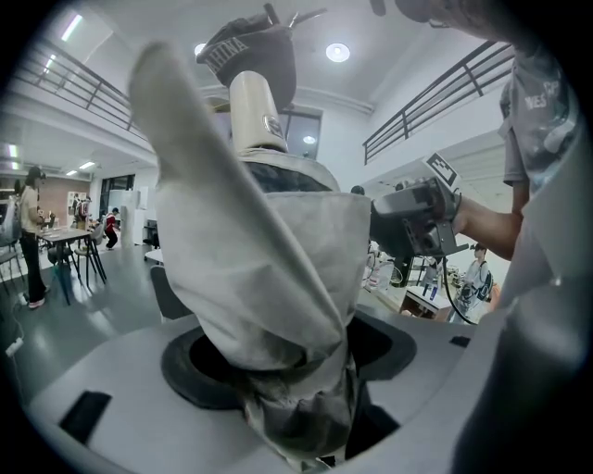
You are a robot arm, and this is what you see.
Query: Need to know the nearer one: pixel (205, 217) or pixel (398, 168).
Result: pixel (205, 217)
Query: which one is more distant pixel (360, 118) or pixel (372, 293)
Result: pixel (360, 118)
Query: What distance separates pixel (303, 124) from the camera?
Result: ~3.28 meters
Query: Need to know if pixel (296, 122) is further from the camera than pixel (374, 138).
Result: yes
